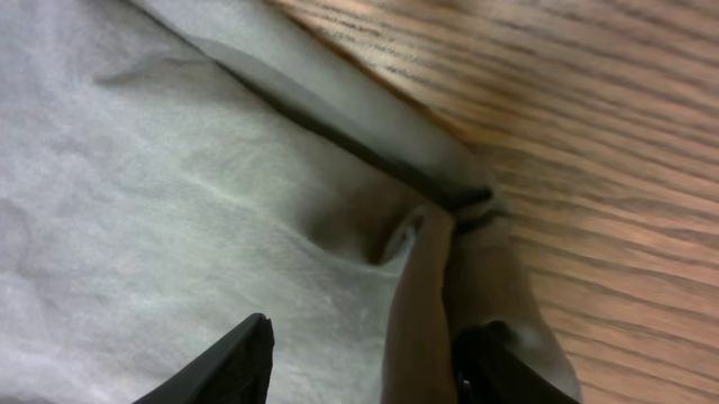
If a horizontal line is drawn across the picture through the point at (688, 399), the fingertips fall above it.
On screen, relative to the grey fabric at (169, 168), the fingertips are lower.
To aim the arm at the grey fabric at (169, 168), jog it 6.1 cm left and 3.1 cm up.
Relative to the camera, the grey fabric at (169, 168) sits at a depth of 11.8 cm.
